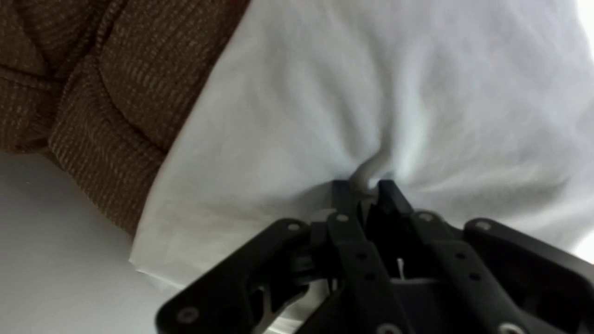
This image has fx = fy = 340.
How far does the white cloth seen at (260, 148) lie from the point of view of this shot? I need it in cm.

~15.4 cm.

Compute the depth of the spot at (4, 185) in camera coordinates. I need it in cm.

~30.0 cm.

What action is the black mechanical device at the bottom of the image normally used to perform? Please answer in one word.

Gripping

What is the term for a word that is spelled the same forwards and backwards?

A palindrome

So how far away from us is the spot at (303, 166) in this picture? I need it in cm.

~15.5 cm.

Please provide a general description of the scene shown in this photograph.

A black mechanical gripper reaches in from the bottom of the view and pinches a piece of white fabric, forming creases in it. A brown, ribbed textile lies bunched in the upper left. Both rest on a plain, pale surface.

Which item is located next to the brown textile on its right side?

The white cloth is located next to the brown textile on its right side.

